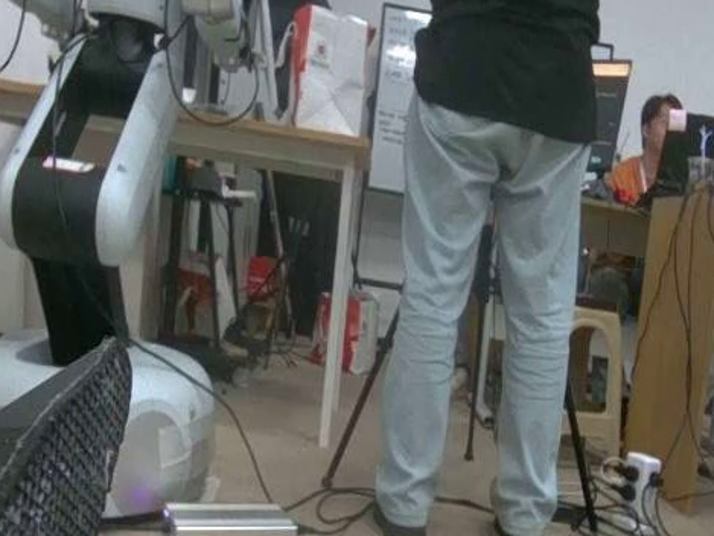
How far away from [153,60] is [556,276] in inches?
39.44

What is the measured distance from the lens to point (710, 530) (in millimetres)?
1770

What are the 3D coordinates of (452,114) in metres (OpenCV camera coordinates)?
(0.188, -0.222, 1.461)

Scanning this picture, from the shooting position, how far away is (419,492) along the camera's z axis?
149.1 cm

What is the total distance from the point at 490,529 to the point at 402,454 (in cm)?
28.7

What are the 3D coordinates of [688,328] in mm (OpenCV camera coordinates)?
(951, 130, 2094)

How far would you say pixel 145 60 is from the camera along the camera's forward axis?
1792 millimetres

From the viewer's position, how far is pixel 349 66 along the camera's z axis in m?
2.48

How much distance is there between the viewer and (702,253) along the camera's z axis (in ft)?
6.92

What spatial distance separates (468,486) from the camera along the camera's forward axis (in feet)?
6.28

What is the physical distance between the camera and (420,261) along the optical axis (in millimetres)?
1516

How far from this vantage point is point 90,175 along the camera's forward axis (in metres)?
1.47

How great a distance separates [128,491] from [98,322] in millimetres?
272

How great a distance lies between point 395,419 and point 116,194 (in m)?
0.65

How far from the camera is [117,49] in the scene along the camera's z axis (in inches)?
71.61

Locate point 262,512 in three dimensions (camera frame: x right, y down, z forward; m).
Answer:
(-0.181, 0.353, 1.413)
